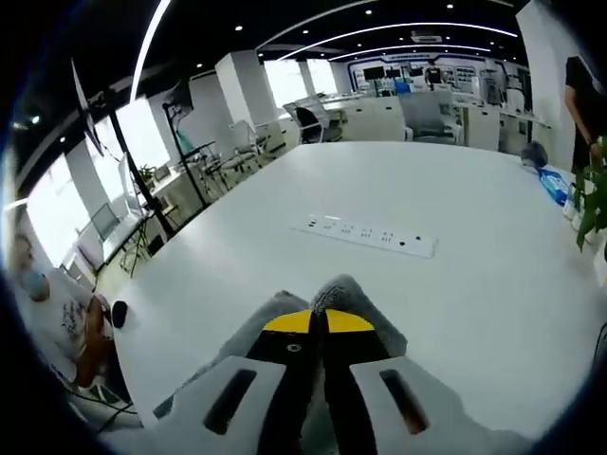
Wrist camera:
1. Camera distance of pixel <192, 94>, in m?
It's 3.382 metres away.
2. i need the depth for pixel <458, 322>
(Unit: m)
Around 0.191 metres.
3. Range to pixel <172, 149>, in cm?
Close to 341.8 centimetres.
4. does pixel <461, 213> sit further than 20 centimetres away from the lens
yes
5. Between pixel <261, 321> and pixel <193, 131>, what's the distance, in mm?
Roughly 4824 millimetres in a straight line.
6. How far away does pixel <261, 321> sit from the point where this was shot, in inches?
Depth: 10.8 inches.
